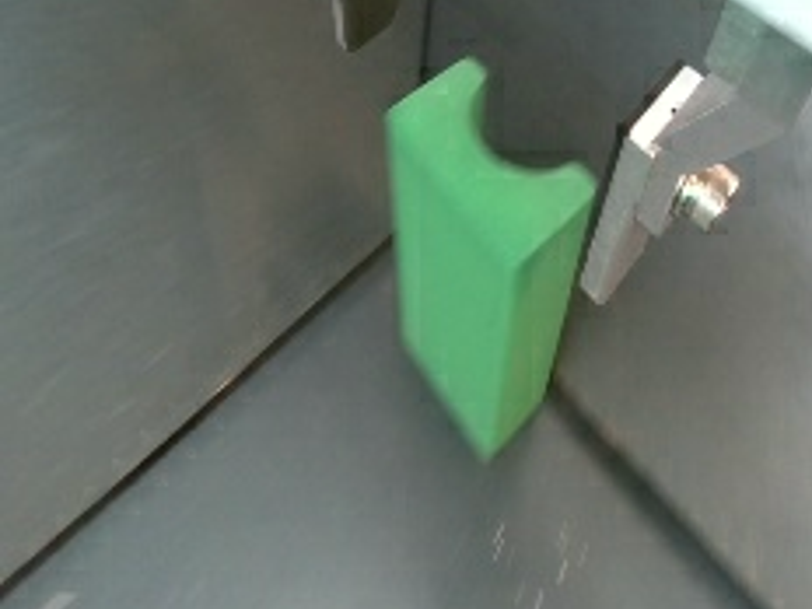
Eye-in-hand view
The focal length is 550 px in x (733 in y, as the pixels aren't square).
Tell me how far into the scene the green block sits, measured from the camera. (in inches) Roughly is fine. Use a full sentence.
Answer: Seen from the camera, the green block lies at a depth of 6 inches.
